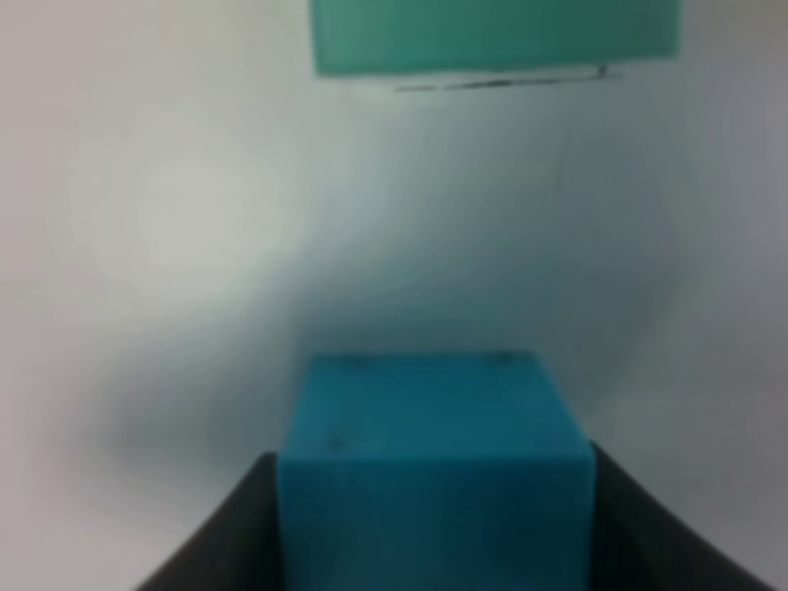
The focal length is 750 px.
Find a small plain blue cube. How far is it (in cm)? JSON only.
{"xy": [436, 473], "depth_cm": 10.1}
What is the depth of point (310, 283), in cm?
12.5
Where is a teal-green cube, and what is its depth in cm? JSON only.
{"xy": [362, 36], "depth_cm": 11.2}
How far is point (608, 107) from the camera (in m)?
0.120
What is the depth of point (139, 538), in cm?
9.1
